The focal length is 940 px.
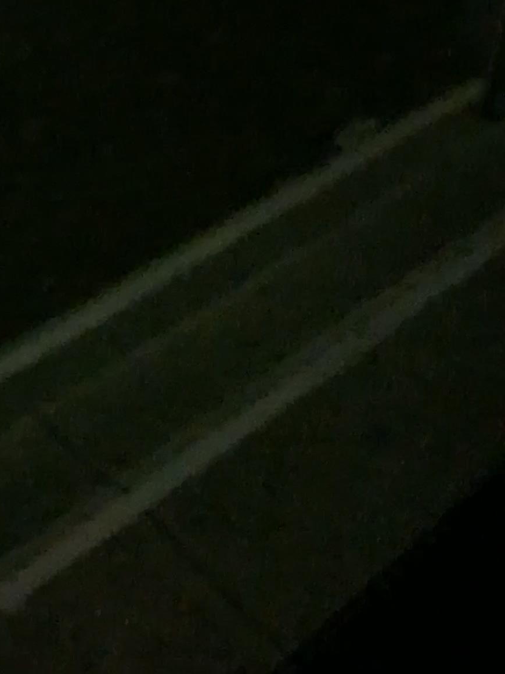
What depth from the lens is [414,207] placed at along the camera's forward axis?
7.86 ft

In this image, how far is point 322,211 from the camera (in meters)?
2.53

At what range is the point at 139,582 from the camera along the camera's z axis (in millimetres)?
1443

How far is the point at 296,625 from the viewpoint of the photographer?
140cm

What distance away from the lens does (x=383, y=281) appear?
2121mm

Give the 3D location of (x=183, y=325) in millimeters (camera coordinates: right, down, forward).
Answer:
(-158, -27, 2145)

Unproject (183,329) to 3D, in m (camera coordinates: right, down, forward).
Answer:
(-0.16, -0.02, 2.13)

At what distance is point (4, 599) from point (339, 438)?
628mm

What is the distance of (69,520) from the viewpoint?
156 centimetres

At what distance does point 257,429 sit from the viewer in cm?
167

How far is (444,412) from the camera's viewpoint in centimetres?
170

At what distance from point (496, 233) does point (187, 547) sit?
1.05m

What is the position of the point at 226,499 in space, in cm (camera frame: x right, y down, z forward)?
(-4, 27, 156)

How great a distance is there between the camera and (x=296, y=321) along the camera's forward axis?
2047mm
